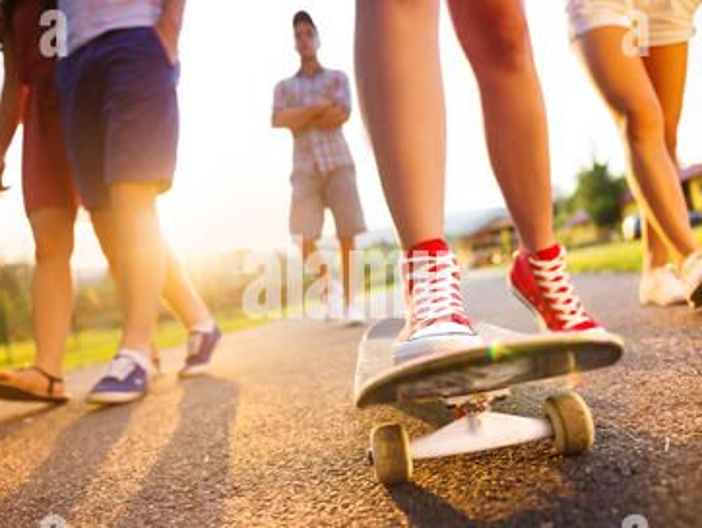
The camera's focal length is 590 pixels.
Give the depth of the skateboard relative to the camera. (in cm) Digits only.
52.9
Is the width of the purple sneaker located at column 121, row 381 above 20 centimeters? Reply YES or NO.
NO
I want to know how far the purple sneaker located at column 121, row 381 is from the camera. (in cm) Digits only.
116.9
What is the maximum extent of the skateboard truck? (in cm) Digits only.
19.7
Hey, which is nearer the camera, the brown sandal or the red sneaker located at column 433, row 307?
red sneaker
